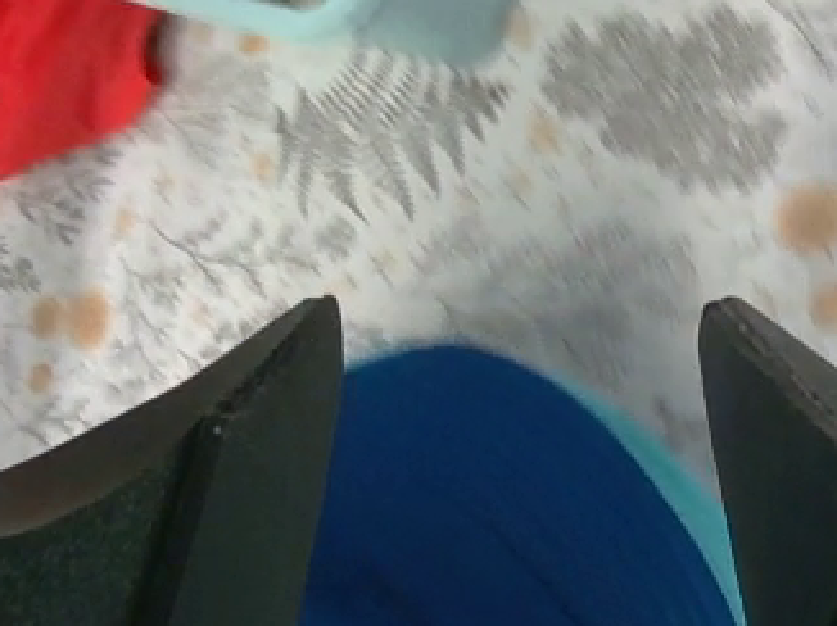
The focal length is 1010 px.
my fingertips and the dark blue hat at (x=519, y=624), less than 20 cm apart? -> Yep
